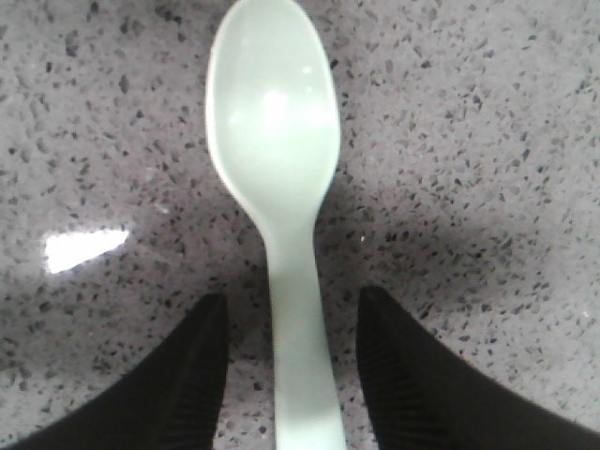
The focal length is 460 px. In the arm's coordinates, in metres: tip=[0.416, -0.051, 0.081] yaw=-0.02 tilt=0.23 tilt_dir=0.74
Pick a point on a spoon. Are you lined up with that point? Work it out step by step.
Spoon: at (272, 107)
Spot straight below the gripper: (287, 313)
Gap right in the picture: about -0.004 m
Gap up in the picture: about 0.054 m
Picture right, in the arm's axes = (cos(yaw), sin(yaw)) = (cos(-0.02), sin(-0.02)) = (1.000, -0.020)
Picture up, in the arm's axes = (-sin(yaw), cos(yaw)) = (0.020, 1.000)
Move = gap right * picture right + gap up * picture up = -0.004 * (1.000, -0.020) + 0.054 * (0.020, 1.000) = (-0.003, 0.054) m
New position = tip + move = (0.416, -0.051) + (-0.003, 0.054) = (0.413, 0.003) m
Distance to move = sqrt((-0.003)^2 + 0.054^2) = 0.054 m
Lined up (within 0.02 m)? 0.054 >= 0.02, so no
